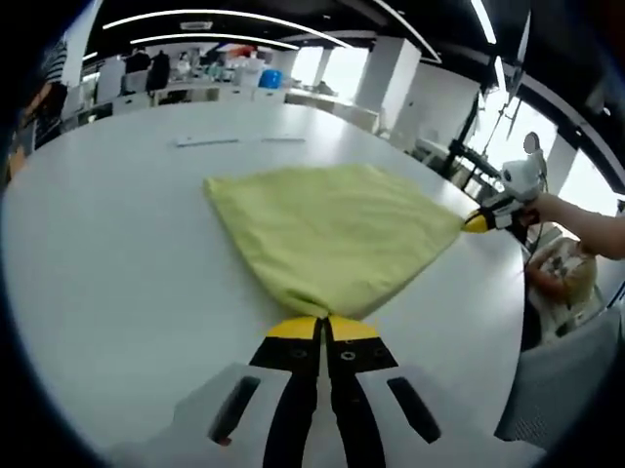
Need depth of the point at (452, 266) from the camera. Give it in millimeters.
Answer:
228
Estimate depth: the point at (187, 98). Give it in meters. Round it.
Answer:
2.97
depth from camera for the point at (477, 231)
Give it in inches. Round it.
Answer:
12
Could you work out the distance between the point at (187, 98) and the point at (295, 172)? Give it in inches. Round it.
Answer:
183
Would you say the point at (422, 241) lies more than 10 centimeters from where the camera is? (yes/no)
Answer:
yes
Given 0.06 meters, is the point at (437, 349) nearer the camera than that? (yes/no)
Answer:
no
